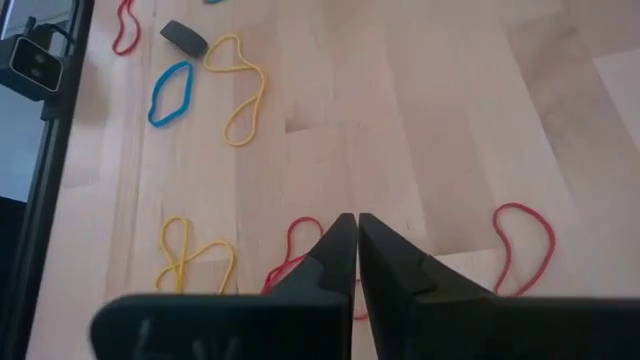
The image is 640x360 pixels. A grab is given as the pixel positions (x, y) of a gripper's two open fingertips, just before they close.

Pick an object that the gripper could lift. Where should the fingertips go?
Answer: [[171, 56], [200, 27]]

